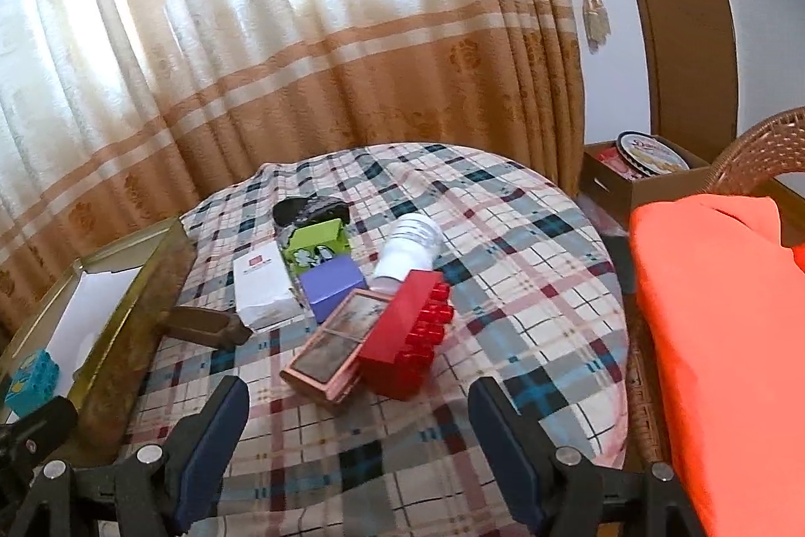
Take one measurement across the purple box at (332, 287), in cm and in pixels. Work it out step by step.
True span ≈ 3.9 cm
Edge pixels: (307, 300), (362, 273)
Apparent span = √((362 − 307)² + (300 − 273)²) = 61 px
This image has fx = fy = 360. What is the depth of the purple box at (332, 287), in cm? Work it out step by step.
Distance = focal length × true span / apparent span = 360 × 3.9 / 61 = 23.0 cm
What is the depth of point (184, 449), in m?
0.072
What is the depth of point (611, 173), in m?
0.711
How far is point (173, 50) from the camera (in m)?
0.518
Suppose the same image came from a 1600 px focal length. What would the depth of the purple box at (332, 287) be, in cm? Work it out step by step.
Distance = focal length × true span / apparent span = 1600 × 3.9 / 61 = 102.3 cm
